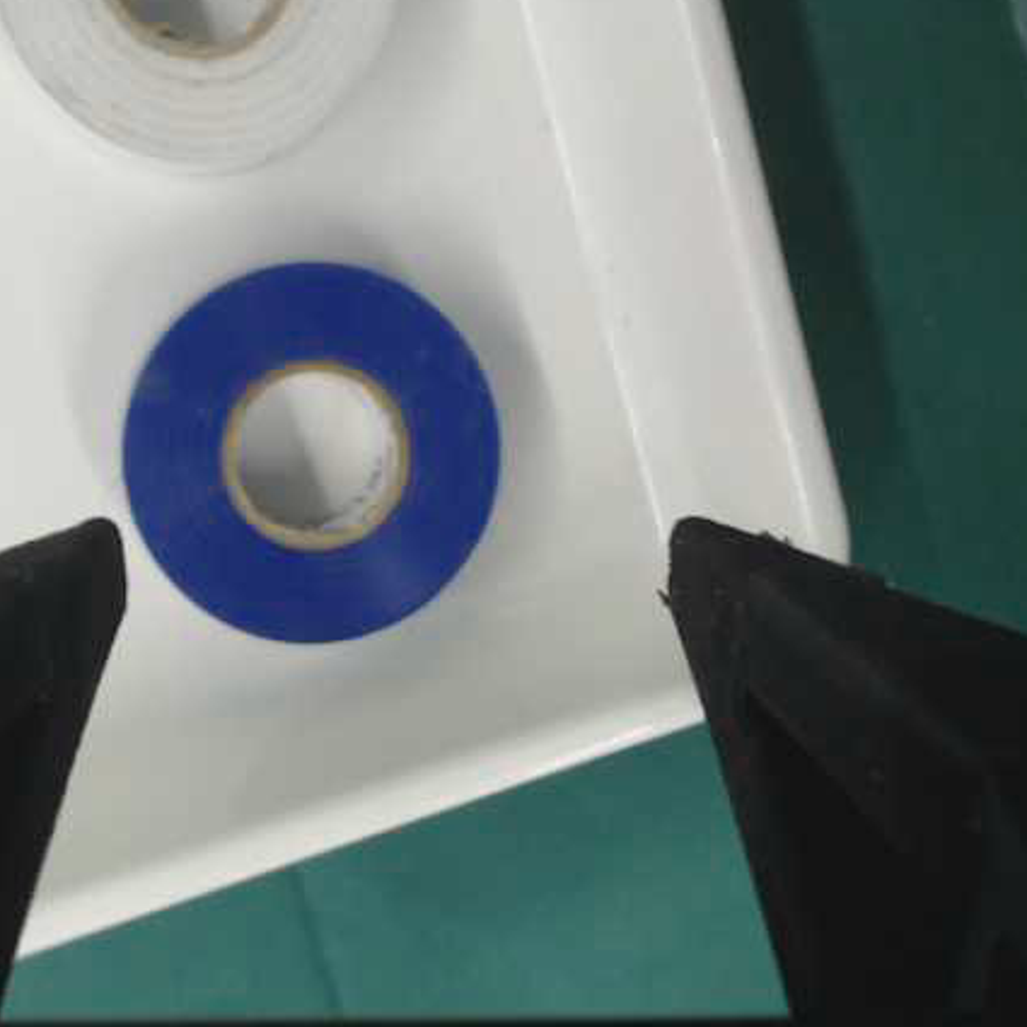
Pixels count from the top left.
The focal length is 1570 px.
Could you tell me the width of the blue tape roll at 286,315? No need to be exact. About 74 millimetres.
